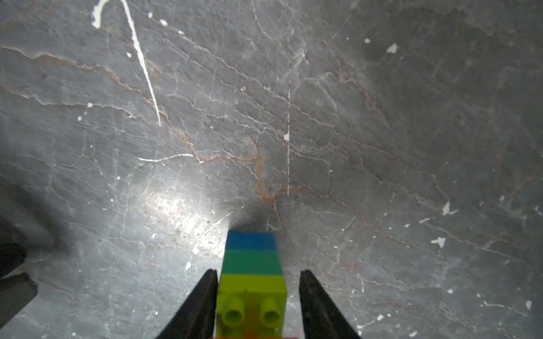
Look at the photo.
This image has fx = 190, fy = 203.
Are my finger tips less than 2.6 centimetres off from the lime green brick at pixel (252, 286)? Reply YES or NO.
YES
